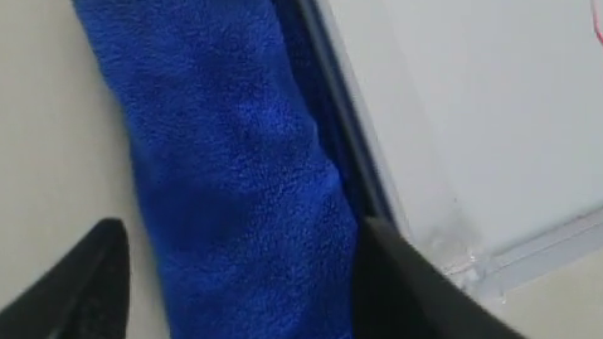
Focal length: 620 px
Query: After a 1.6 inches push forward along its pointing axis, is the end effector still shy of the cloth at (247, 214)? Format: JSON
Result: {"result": true}
